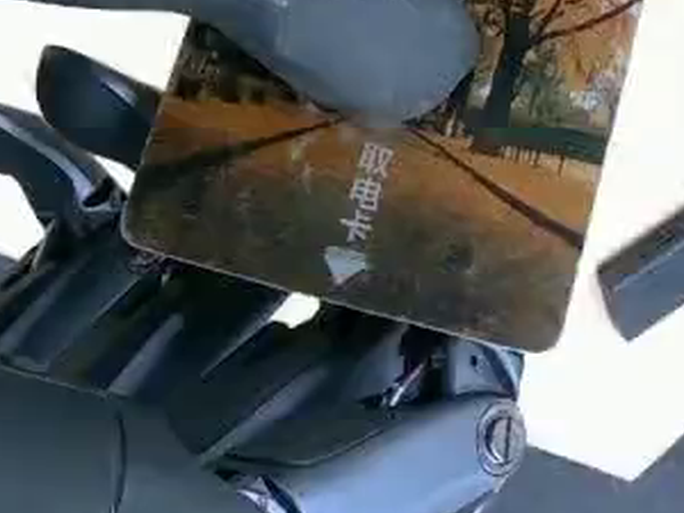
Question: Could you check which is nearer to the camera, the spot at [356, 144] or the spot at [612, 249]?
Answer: The spot at [356, 144].

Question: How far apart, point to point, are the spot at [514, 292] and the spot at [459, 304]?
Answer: Around 0.3 inches.

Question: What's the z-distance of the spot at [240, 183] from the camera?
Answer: Around 4.9 inches.

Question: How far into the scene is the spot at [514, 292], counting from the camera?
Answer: Around 4.8 inches.

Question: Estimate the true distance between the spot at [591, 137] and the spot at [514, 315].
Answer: Around 1.0 inches.

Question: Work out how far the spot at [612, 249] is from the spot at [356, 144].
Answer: Around 12.5 inches.

